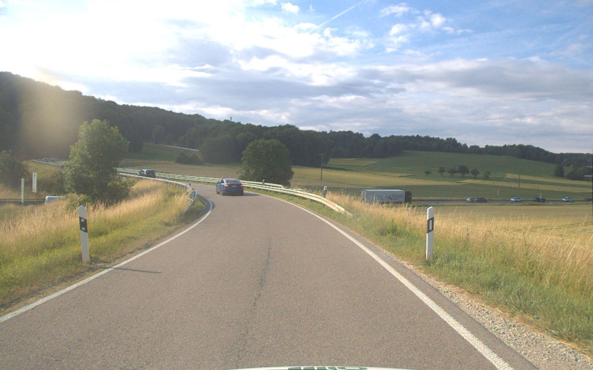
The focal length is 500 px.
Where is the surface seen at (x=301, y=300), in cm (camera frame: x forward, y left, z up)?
(635, 0, -144)

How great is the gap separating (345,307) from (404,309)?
27.4 inches

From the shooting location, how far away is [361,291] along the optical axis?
275 inches

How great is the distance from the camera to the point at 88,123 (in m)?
44.3

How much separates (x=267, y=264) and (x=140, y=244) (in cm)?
461

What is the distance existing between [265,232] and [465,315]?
9748mm

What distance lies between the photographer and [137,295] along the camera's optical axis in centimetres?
678

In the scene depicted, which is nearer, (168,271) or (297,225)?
(168,271)

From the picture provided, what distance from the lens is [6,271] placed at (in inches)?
316

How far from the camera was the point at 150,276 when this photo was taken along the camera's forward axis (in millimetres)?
8321

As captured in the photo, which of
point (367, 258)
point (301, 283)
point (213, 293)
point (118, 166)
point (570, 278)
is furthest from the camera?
point (118, 166)

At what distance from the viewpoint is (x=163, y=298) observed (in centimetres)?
660

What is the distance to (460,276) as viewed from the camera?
7558mm

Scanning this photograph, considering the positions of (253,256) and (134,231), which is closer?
(253,256)

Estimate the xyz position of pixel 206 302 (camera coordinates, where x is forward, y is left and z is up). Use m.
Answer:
(6.39, 1.21, -1.47)

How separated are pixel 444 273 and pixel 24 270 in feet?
22.2

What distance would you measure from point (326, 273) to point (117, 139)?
40947mm

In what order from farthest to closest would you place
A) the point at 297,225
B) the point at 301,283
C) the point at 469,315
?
the point at 297,225 > the point at 301,283 > the point at 469,315

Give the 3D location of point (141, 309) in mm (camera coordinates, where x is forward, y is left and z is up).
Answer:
(6062, 1945, -1479)

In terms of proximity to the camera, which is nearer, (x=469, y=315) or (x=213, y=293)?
(x=469, y=315)

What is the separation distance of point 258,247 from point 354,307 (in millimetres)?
5951

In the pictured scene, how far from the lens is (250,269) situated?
347 inches

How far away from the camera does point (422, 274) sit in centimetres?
832
